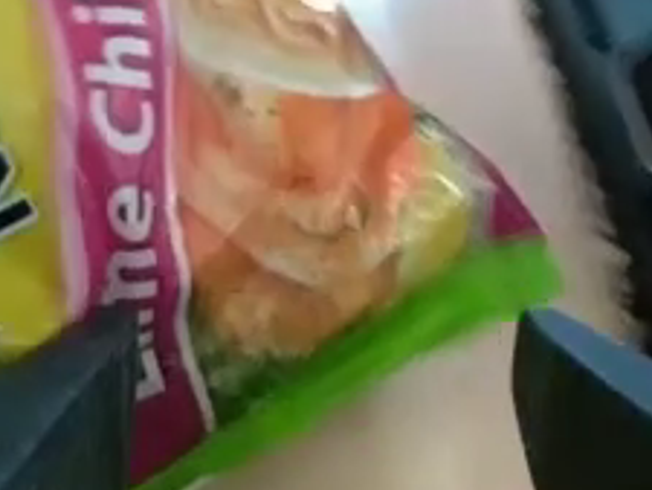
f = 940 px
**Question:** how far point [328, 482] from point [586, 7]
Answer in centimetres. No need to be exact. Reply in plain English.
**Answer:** Somewhere around 17 cm.

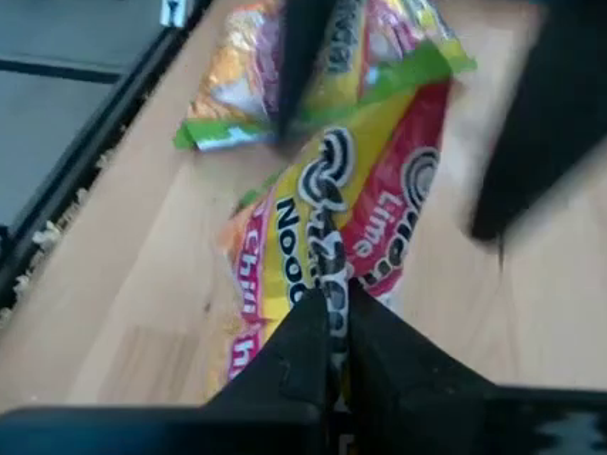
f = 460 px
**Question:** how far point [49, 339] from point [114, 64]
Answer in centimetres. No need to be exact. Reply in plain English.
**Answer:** Somewhere around 179 cm.

